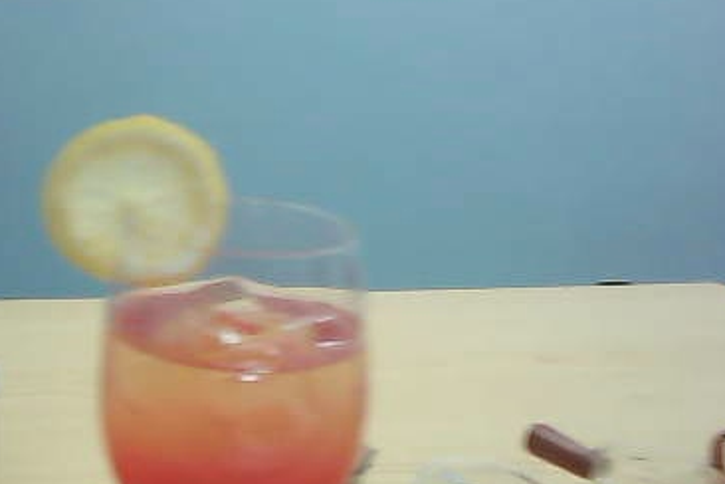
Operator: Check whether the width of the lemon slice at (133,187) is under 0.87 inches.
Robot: no
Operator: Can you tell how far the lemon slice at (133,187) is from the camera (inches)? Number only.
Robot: 9.5
